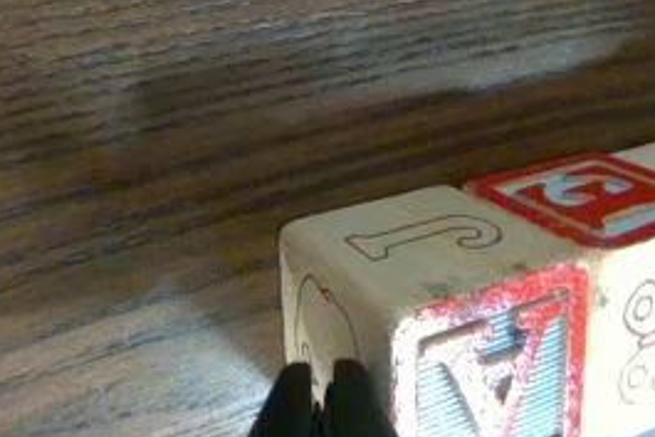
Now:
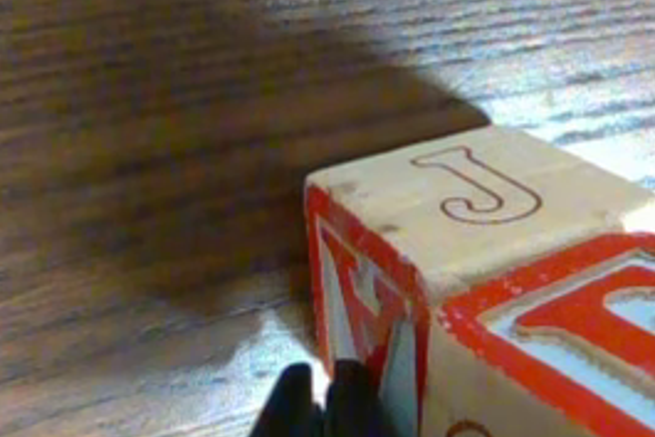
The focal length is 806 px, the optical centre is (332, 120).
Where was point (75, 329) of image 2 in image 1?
out of view
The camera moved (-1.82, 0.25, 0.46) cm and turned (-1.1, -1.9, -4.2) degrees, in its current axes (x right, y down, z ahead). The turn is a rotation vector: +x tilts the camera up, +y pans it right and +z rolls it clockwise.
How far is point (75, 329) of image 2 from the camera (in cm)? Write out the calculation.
Same point in image 1: out of view, so can't triangulate
Estimated depth ≈ 9.3 cm
